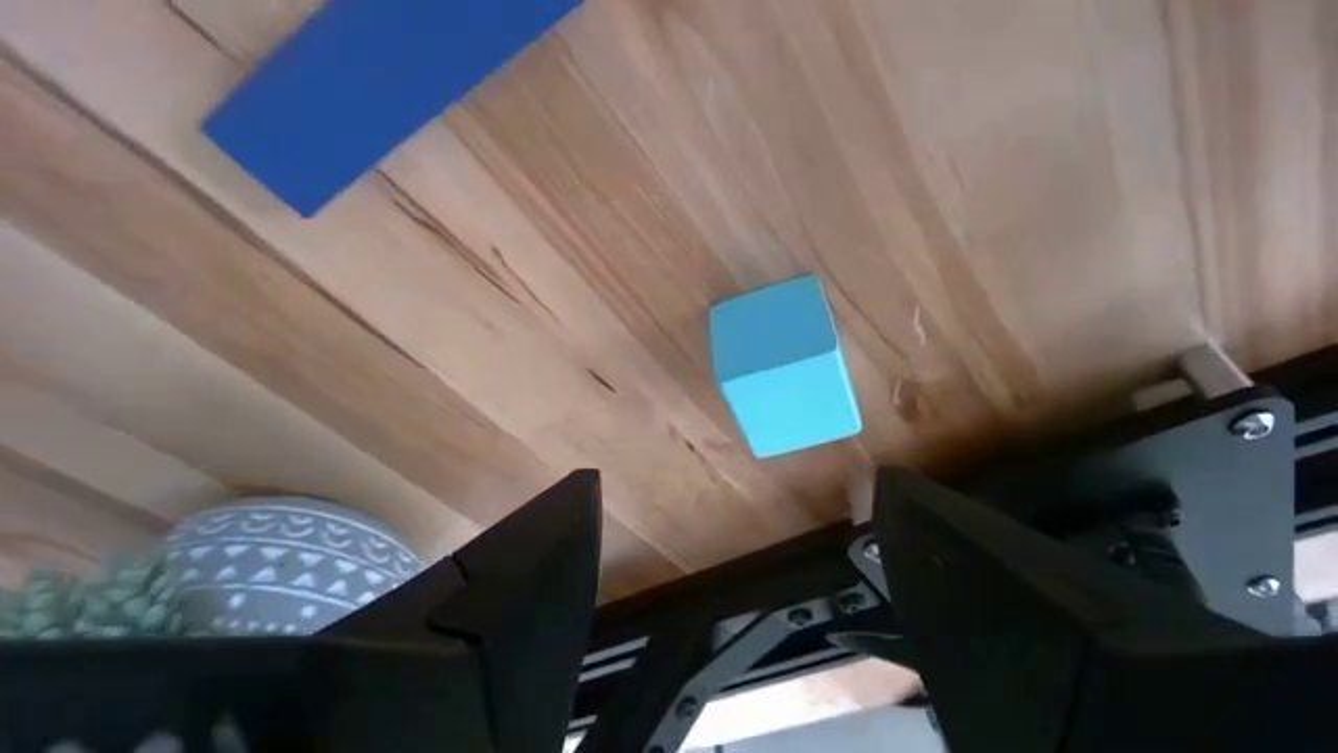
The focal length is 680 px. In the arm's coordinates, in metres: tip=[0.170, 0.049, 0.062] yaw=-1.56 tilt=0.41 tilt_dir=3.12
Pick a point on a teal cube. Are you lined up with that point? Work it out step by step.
Teal cube: pixel (778, 358)
Where the gripper would land: (731, 228)
Gap right in the image ≈ 0.010 m
Gap up in the image ≈ -0.015 m
Image right, in the arm's axes = (cos(yaw), sin(yaw)) = (cos(-1.56), sin(-1.56)) = (0.011, -1.000)
Image up, in the arm's axes = (-sin(yaw), cos(yaw)) = (1.000, 0.011)
Move = gap right * image right + gap up * image up = 0.010 * (0.011, -1.000) + (-0.015) * (1.000, 0.011) = (-0.015, -0.010) m
New position = tip + move = (0.170, 0.049) + (-0.015, -0.010) = (0.155, 0.039) m
Distance to move = sqrt((-0.015)^2 + (-0.010)^2) = 0.018 m
Lined up (within 0.02 m)? 0.018 < 0.02, so yes
